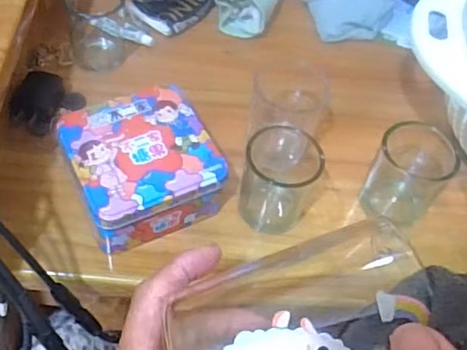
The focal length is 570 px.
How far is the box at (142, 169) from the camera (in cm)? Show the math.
Edge pixels: (120, 97), (174, 231)
Physical span ≈ 10.9 cm
Span in the image = √((174 - 120)² + (231 - 97)²) = 144 px
Depth = focal length · physical span / span in the image = 570 · 10.9 / 144 = 43.1 cm
